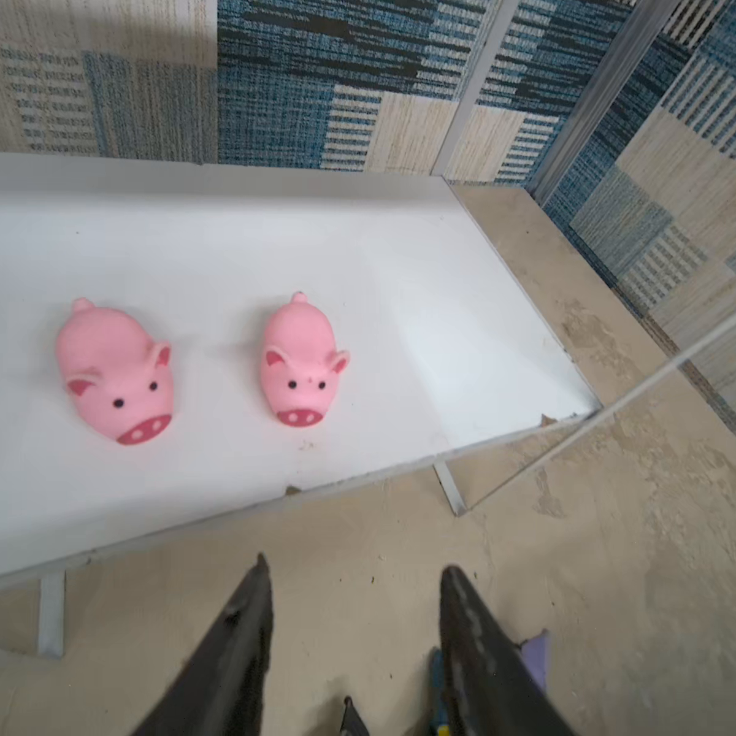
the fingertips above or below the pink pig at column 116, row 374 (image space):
Below.
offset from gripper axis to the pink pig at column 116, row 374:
7.5 cm left and 2.4 cm up.
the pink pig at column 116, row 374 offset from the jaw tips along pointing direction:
5.4 cm.
